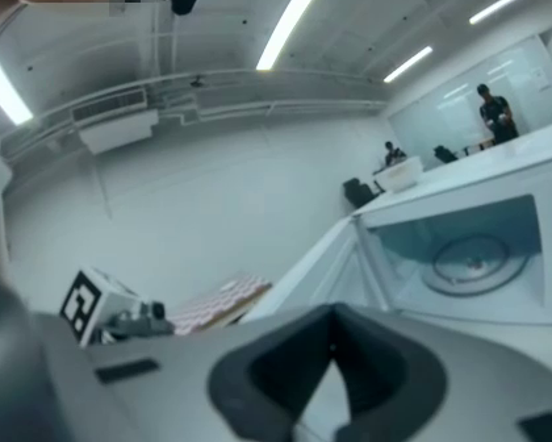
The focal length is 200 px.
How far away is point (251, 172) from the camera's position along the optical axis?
3.206 meters

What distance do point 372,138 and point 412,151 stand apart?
1.210 meters

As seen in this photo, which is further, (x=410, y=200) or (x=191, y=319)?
(x=191, y=319)

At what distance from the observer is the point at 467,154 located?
291.3 centimetres

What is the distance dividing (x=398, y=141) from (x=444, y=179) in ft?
18.797

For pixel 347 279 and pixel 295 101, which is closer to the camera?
pixel 347 279

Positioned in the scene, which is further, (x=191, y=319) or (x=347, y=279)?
(x=191, y=319)

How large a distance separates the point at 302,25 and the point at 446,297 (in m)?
3.918

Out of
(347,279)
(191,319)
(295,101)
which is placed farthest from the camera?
(295,101)

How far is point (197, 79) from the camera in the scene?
1.959 meters

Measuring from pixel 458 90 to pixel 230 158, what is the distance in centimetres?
505.2

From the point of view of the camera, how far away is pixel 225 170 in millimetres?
3074

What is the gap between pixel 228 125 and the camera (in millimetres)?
3205

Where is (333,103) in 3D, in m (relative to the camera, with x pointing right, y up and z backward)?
(1.069, 2.428, -3.548)

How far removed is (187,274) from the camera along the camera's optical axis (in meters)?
2.671

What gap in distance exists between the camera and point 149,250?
8.407 feet

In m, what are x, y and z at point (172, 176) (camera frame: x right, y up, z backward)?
(-1.502, 0.603, -2.815)

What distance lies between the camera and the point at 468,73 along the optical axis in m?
2.264

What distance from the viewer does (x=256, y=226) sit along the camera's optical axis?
121.37 inches

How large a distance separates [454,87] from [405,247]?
17.196 feet

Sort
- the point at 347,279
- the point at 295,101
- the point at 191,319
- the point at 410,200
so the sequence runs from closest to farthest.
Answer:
1. the point at 410,200
2. the point at 347,279
3. the point at 191,319
4. the point at 295,101

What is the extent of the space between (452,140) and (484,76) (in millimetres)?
1657

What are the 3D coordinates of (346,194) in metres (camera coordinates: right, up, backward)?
(1.205, 0.469, -3.257)
